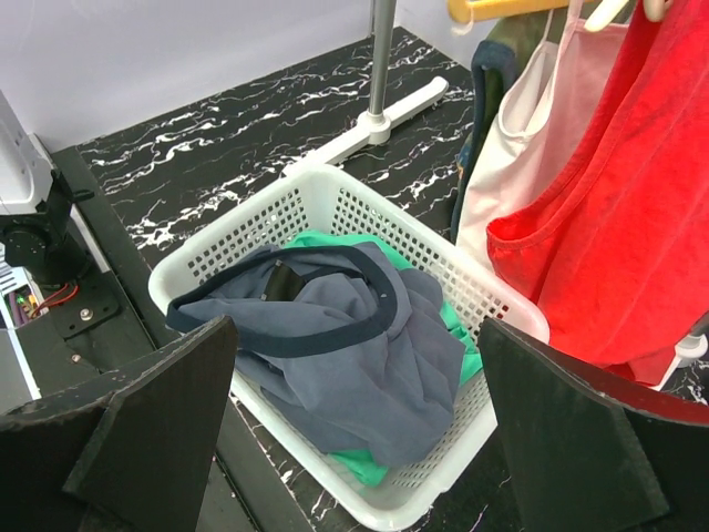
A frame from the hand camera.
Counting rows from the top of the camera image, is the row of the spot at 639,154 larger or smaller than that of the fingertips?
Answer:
Smaller.
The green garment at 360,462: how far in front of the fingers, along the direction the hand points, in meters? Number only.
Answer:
0.040
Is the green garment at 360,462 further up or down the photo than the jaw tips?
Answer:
Down.
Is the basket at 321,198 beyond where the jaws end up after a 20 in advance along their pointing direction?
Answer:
No.
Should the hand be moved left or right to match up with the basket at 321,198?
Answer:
left
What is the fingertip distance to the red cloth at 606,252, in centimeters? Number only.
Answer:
29.8
